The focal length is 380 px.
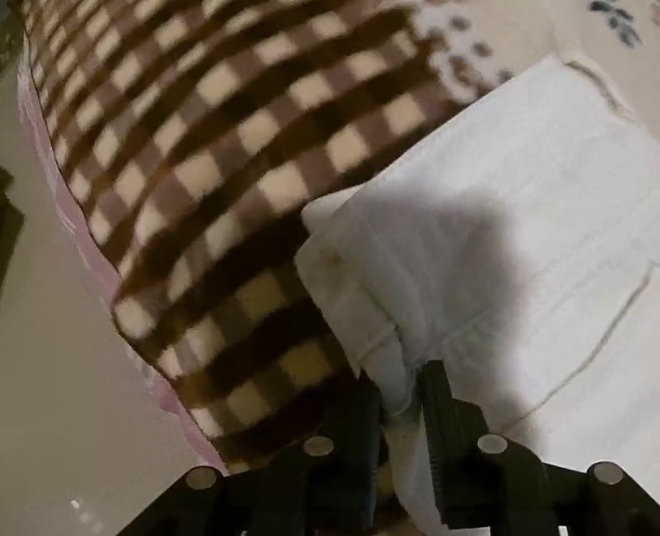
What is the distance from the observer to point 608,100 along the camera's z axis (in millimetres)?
142

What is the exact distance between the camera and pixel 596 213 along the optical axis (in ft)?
0.425

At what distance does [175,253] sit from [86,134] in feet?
0.314

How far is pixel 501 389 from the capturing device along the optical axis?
11.8 centimetres

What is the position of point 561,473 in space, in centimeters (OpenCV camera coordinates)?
(4.7, 4.4, 5.9)

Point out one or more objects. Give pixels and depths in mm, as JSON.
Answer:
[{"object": "checked-and-floral blanket", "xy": [218, 113], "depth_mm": 153}, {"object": "white folded cotton pants", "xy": [566, 249], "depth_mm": 126}]

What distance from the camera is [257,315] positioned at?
0.149 metres

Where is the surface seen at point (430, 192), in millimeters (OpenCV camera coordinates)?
(35, -27, 127)

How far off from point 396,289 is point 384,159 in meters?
0.065

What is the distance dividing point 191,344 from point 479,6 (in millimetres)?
230

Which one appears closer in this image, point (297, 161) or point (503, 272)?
point (503, 272)

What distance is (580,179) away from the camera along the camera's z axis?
0.131m

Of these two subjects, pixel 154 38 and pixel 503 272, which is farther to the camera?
pixel 154 38

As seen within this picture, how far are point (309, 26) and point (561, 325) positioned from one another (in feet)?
0.579

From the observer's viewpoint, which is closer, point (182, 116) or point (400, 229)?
point (400, 229)

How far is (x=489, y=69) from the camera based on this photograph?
0.527ft

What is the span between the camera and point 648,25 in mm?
170

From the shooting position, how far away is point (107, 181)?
16.1cm
